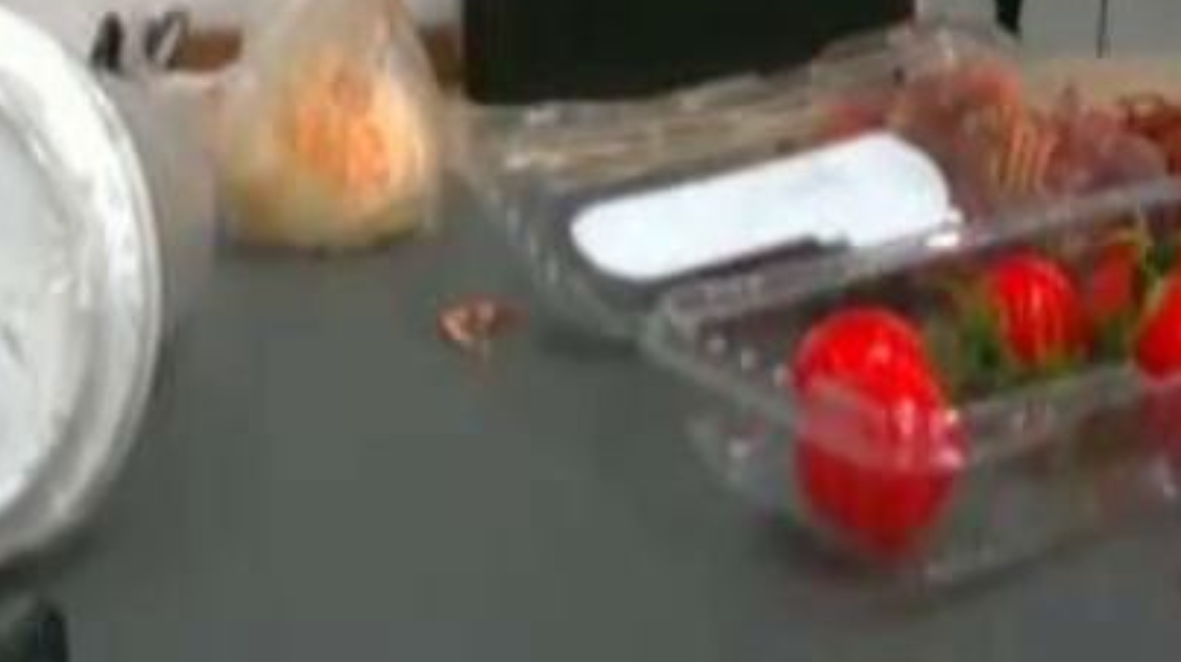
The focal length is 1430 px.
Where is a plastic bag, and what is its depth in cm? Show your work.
Location: (329, 101)
Opposite edges: (224, 87), (438, 87)
Apparent span = 438 - 224 = 214 px
True span ≈ 7.5 cm
Distance from the camera = focal length * true span / apparent span = 1430 * 7.5 / 214 = 50.1 cm
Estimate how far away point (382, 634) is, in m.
0.283
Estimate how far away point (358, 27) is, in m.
0.485
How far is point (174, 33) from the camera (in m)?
0.790
